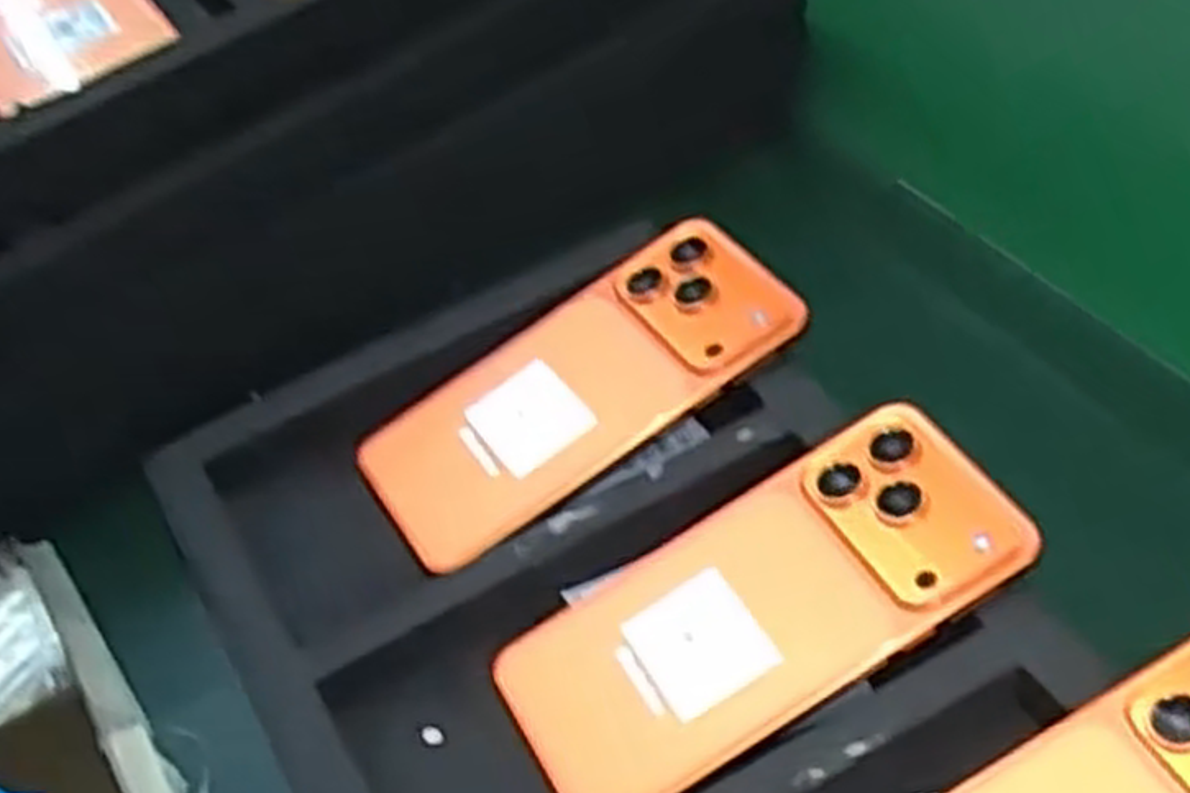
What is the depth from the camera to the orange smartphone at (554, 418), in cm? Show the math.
Opposite edges: (390, 520), (761, 263)
Actual span parallel to the image plane ~ 16.6 cm
Span in pixels = sqrt((761 - 390)**2 + (520 - 263)**2) = 451 px
Focal length ~ 1300 px
Depth = focal length * actual span / span in pixels = 1300 * 16.6 / 451 = 47.8 cm
